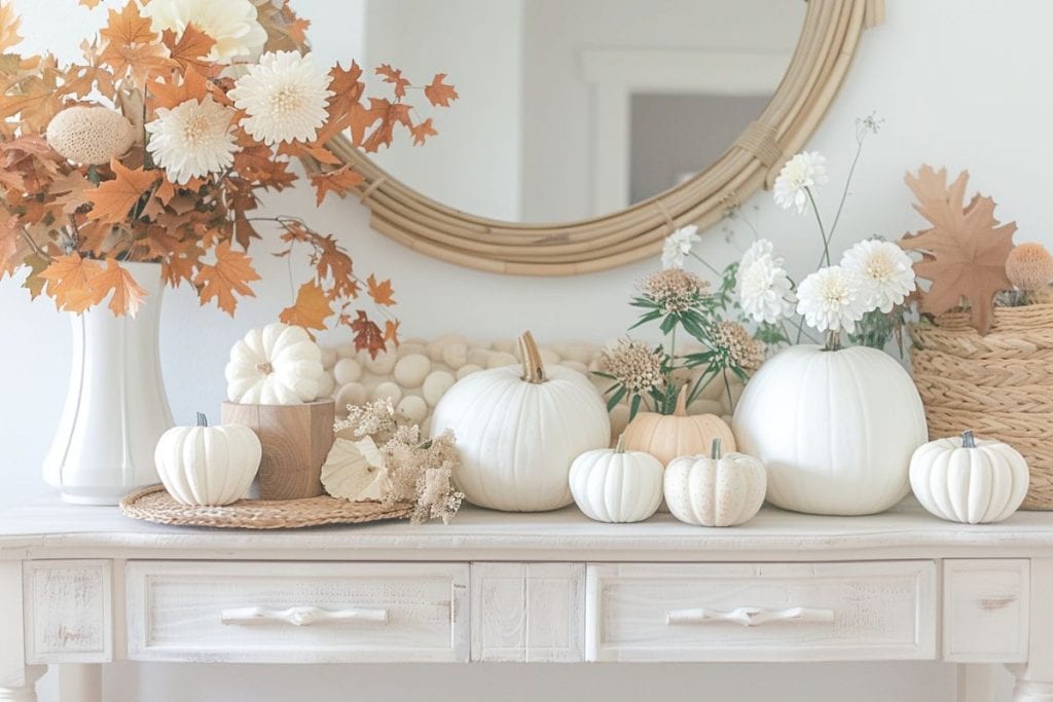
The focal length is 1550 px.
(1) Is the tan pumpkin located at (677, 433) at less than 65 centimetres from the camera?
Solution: No.
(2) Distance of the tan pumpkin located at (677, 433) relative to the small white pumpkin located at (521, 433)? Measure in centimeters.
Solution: 16
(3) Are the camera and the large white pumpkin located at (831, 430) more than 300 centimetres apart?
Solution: No.
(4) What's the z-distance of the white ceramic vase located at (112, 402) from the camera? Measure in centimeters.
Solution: 159
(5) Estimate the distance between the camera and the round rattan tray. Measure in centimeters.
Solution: 149
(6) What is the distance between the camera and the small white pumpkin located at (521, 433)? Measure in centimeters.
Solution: 154
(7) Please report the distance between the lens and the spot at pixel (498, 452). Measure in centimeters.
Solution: 154
